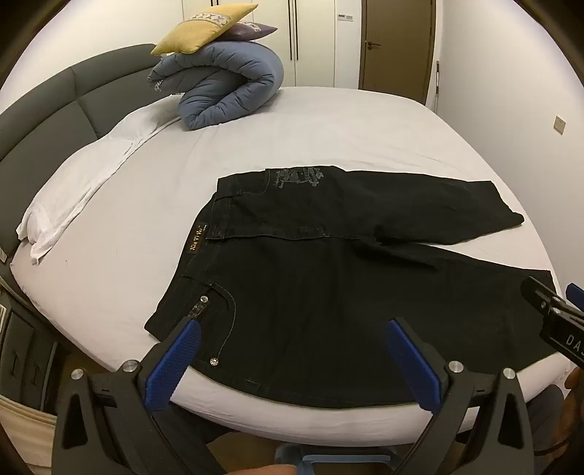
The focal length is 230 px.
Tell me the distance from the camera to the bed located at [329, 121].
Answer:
roughly 67.4cm
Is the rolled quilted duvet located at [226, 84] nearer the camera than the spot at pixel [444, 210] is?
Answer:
nope
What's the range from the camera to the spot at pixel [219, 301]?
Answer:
roughly 26.1cm
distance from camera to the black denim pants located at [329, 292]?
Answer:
roughly 26.6cm
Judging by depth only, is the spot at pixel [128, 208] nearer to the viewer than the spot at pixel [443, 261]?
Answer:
nope
